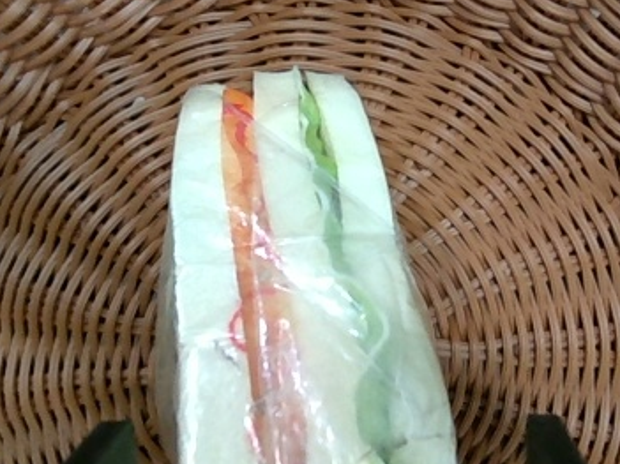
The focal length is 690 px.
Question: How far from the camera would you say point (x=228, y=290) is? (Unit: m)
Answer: about 0.130 m

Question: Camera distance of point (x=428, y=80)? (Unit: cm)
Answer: about 20.3 cm

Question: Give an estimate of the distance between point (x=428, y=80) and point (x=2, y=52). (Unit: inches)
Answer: about 4.8 in

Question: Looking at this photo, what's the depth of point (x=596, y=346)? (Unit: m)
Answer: about 0.203 m

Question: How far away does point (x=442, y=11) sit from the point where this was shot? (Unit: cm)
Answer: about 20.2 cm

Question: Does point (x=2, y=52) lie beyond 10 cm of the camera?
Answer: yes

